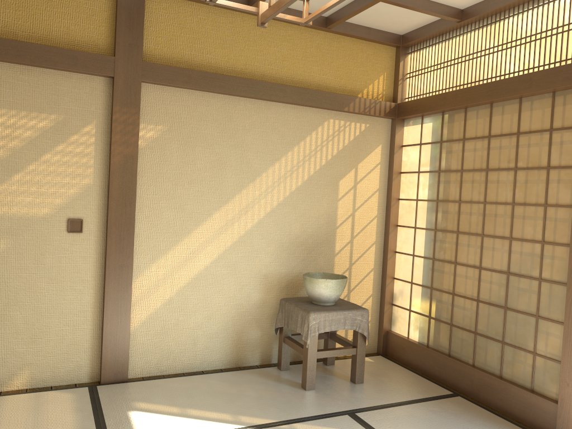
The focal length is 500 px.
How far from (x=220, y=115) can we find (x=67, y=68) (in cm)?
115

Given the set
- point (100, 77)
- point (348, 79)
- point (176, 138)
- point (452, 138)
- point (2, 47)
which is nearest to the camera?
point (2, 47)

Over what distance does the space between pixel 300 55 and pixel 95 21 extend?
164cm

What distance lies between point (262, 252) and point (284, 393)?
45.4 inches

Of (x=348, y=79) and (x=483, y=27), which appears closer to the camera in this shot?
(x=483, y=27)

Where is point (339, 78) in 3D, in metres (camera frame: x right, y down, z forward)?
(0.48, -1.21, 4.41)

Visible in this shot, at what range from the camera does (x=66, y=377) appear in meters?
3.57

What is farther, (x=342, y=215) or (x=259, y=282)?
(x=342, y=215)

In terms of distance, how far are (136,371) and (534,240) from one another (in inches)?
119

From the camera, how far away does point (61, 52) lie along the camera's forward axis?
3377mm

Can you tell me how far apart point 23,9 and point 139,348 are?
2.53 m

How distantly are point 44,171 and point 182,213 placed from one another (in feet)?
3.31

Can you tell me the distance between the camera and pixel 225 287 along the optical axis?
4.05m

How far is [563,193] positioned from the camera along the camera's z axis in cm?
319

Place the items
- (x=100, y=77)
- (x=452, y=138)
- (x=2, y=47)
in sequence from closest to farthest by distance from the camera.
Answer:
(x=2, y=47), (x=100, y=77), (x=452, y=138)

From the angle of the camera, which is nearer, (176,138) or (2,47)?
(2,47)

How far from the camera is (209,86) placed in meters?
3.83

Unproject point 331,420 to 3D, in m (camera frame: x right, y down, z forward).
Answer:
(0.30, 1.34, 3.21)

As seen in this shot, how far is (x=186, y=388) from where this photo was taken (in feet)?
11.8

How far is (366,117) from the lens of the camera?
4557 mm

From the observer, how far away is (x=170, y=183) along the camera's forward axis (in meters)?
3.81

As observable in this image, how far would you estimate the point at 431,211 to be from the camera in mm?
4280

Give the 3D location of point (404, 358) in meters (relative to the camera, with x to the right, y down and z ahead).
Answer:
(1.07, 1.29, 4.45)
